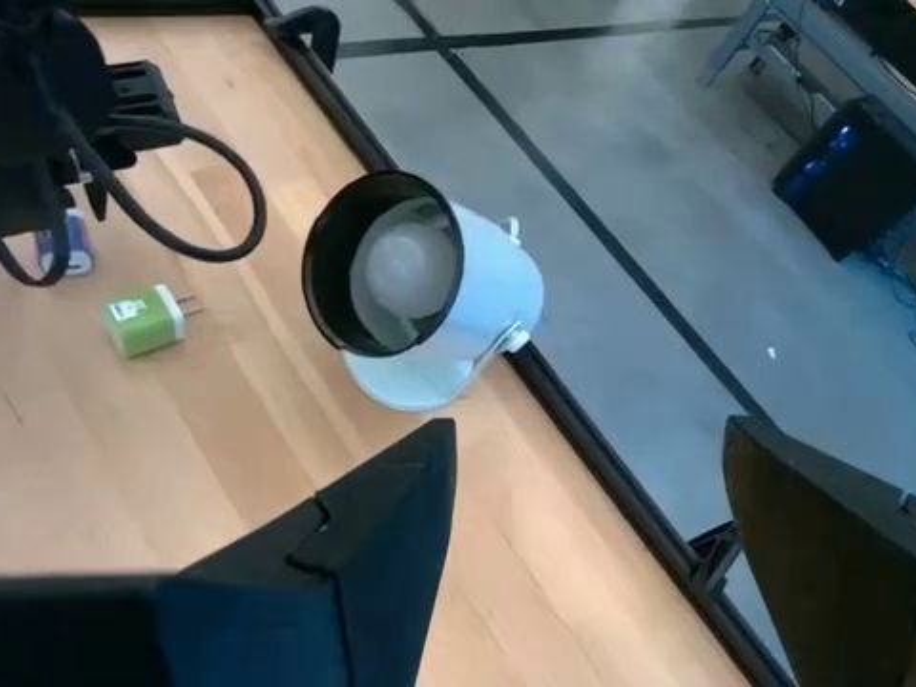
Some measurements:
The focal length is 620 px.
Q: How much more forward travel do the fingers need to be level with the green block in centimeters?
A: 27.7 cm
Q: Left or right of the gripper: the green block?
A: left
